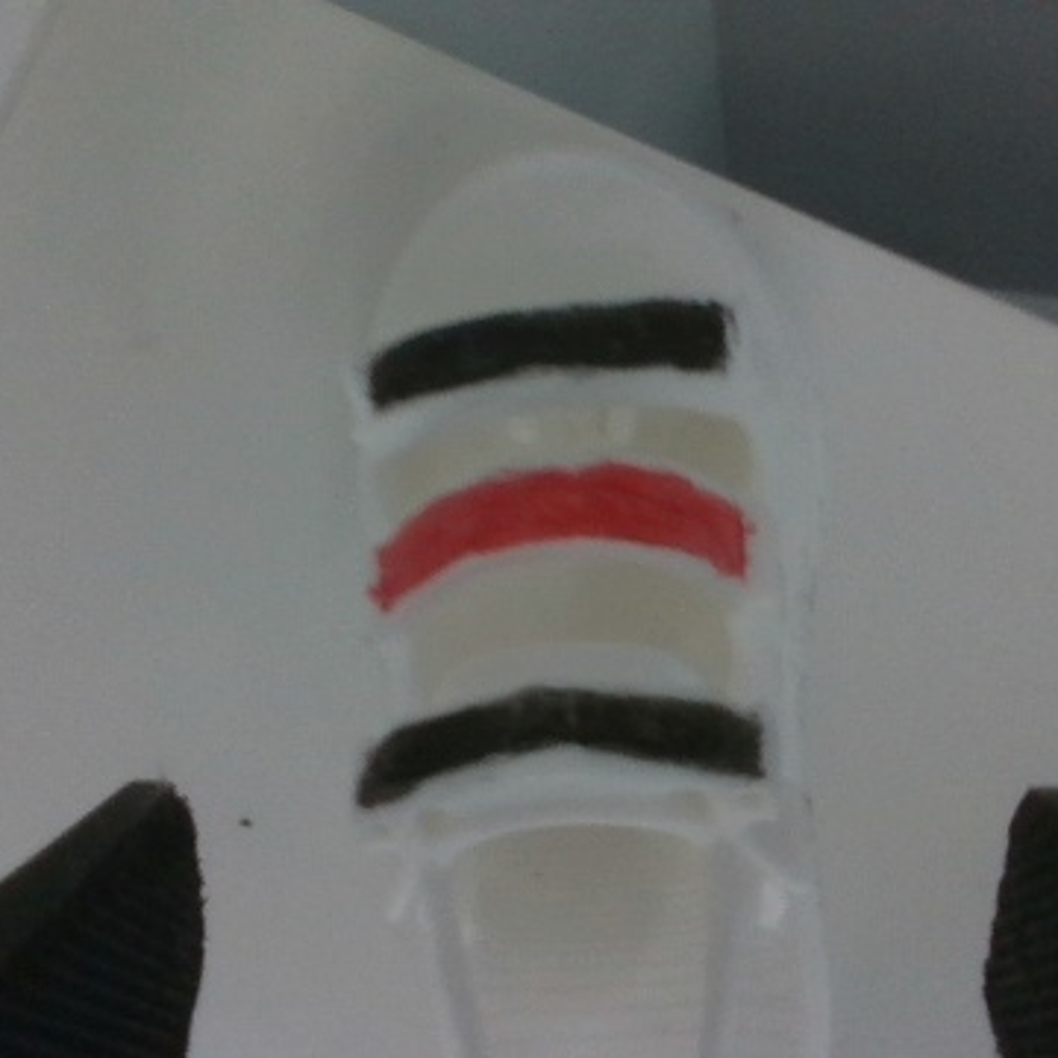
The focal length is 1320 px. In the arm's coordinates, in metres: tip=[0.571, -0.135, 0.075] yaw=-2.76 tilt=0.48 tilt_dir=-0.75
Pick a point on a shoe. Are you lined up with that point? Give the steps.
Shoe: at (565, 574)
Spot straight below the gripper: (628, 845)
Error right in the picture ≈ -0.008 m
Error up in the picture ≈ 0.030 m
Picture right, in the arm's axes = (cos(yaw), sin(yaw)) = (cos(-2.76), sin(-2.76)) = (-0.928, -0.372)
Picture up, in the arm's axes = (-sin(yaw), cos(yaw)) = (0.372, -0.928)
Move = error right × picture right + error up × picture up = -0.008 × (-0.928, -0.372) + 0.030 × (0.372, -0.928) = (0.019, -0.025) m
Goal = tip + move = (0.571, -0.135) + (0.019, -0.025) = (0.590, -0.160) m
Length of the move = √(0.019² + (-0.025)²) = 0.031 m
Lined up (within 0.02 m)? 0.031 ≥ 0.02, so no
